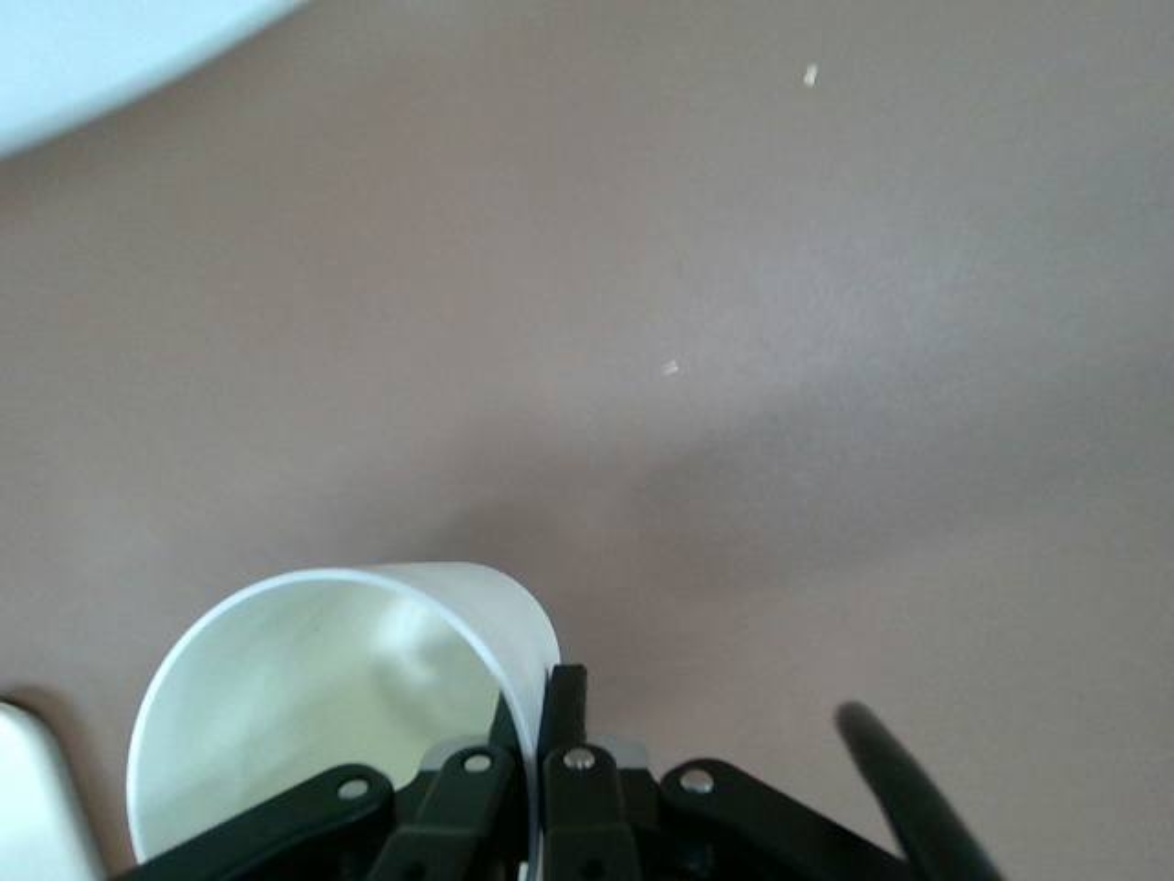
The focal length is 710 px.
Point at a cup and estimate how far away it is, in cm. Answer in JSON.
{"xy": [323, 669], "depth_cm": 18.7}
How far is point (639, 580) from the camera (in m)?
0.289
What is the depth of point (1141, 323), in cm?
26.5
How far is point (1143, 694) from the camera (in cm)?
27.1
